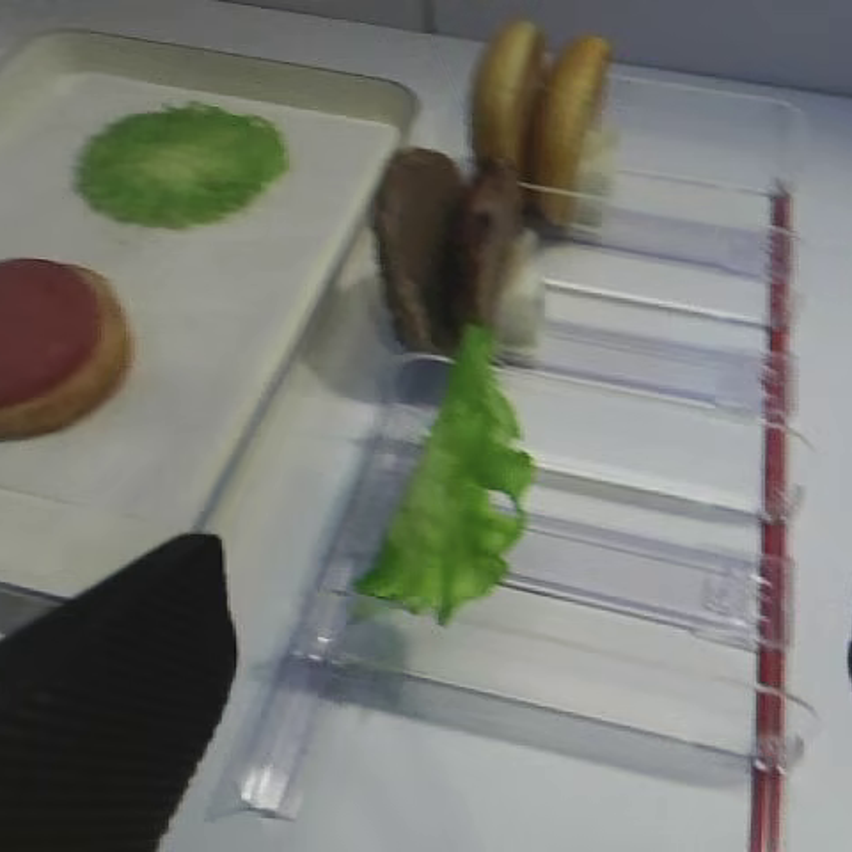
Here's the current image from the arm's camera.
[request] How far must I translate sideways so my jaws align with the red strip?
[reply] Right: 7.7 cm
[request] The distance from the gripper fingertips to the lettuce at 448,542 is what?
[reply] 17.5 cm
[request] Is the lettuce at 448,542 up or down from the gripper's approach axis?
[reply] Down
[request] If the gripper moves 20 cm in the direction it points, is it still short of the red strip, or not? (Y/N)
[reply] N
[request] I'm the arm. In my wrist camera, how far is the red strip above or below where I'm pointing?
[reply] Down: 16.8 cm
